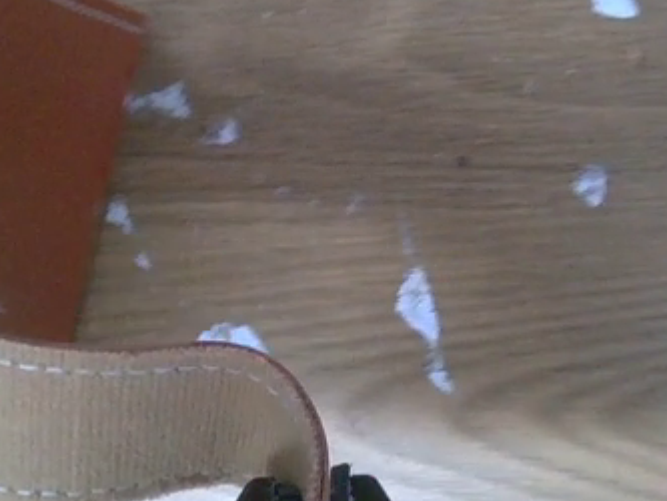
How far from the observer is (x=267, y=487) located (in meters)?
0.09

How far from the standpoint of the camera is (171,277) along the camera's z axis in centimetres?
14.8

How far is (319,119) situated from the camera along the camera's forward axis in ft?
0.47

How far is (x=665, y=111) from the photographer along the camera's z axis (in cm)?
13.4

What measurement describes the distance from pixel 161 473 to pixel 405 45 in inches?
3.25

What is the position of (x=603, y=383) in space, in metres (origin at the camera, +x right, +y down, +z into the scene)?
(0.047, 0.023, 0.138)

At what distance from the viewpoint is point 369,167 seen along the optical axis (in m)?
0.14

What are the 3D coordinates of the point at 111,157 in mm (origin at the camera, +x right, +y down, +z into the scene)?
(-41, -17, 145)

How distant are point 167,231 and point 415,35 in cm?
5.8

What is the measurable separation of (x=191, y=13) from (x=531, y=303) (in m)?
0.08

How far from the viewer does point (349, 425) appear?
145 mm

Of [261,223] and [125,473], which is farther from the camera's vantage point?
[261,223]

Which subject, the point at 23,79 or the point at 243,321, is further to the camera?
the point at 243,321

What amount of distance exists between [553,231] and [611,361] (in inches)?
0.98

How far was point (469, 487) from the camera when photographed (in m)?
0.14

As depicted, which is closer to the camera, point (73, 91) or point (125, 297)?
point (73, 91)

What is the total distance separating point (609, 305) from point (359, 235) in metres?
0.04

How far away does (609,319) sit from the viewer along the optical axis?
137mm

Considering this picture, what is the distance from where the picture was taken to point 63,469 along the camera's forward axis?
0.11 m

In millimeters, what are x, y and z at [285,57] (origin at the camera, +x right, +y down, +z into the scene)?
(-9, -35, 142)

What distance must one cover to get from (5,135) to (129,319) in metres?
0.05
